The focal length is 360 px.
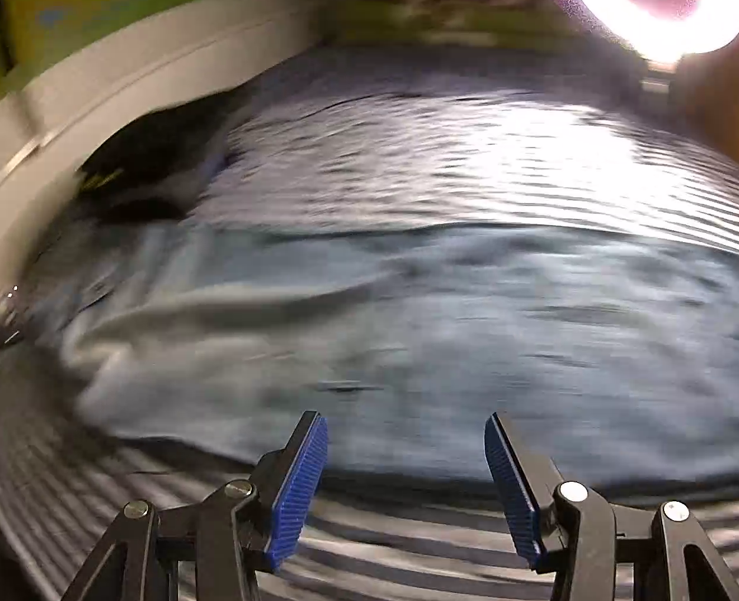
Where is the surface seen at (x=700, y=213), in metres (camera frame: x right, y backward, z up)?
(0.445, -0.328, 0.130)

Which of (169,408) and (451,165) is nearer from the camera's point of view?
(169,408)

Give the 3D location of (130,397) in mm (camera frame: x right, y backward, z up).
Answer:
(-235, -289, -88)

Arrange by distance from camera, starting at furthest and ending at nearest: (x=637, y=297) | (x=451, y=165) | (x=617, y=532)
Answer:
(x=451, y=165) → (x=637, y=297) → (x=617, y=532)

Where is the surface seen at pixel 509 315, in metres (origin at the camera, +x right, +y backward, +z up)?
(0.113, -0.277, -0.011)

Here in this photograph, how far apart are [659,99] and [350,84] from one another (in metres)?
0.795

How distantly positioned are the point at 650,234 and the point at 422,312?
28.6cm

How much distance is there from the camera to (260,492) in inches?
2.91

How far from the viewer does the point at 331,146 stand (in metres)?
0.526

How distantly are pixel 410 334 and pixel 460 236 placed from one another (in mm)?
124

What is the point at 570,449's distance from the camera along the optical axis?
19.9 centimetres

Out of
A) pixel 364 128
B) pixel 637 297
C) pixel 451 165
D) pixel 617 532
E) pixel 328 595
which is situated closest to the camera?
pixel 617 532

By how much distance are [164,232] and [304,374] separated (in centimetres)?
34.8

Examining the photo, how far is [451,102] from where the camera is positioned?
601 mm

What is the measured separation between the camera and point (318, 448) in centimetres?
10.1

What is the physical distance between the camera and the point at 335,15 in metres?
1.134

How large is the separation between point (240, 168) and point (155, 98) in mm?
553

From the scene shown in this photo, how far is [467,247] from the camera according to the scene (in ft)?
1.099

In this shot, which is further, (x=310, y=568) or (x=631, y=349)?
(x=631, y=349)

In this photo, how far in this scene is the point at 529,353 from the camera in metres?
0.252

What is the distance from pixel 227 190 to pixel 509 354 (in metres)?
0.446

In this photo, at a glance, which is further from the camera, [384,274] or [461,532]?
[384,274]

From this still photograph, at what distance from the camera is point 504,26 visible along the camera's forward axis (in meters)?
0.914
